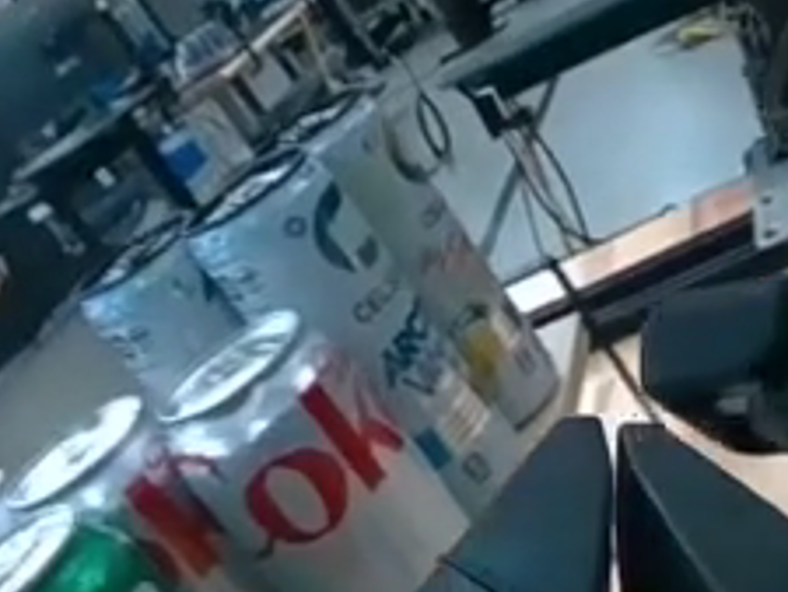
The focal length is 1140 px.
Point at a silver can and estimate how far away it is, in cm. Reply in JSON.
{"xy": [299, 464], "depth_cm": 34.2}
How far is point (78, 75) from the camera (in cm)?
470.1
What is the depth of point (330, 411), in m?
0.349
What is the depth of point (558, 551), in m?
0.076
